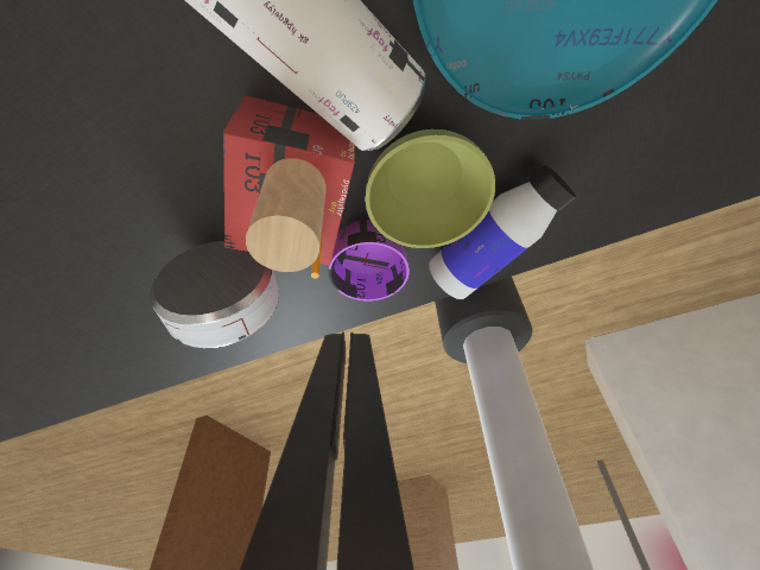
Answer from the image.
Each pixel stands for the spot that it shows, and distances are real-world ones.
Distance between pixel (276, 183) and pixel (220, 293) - 11.0cm
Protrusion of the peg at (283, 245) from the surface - 5.3cm
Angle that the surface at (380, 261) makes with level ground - 0°
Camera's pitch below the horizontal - 45°
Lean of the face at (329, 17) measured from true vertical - 54°
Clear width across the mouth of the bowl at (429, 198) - 8.0cm
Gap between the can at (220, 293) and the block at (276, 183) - 2.6cm
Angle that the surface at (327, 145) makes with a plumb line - 0°
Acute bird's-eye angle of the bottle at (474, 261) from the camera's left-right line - 54°
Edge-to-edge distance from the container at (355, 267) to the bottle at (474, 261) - 1.8cm
